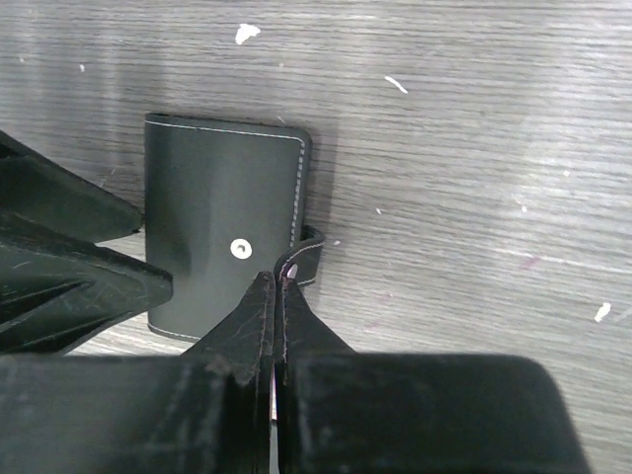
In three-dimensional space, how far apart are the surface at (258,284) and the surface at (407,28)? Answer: 0.112 m
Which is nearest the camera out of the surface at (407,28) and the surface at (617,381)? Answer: the surface at (407,28)
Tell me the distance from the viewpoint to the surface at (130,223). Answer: 0.203 m
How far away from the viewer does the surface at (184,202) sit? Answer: 0.185 m
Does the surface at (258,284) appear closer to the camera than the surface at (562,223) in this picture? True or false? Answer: true
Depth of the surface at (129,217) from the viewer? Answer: 0.201 m
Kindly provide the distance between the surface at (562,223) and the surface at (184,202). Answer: 0.155 m
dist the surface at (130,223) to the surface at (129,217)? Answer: 0.003 m
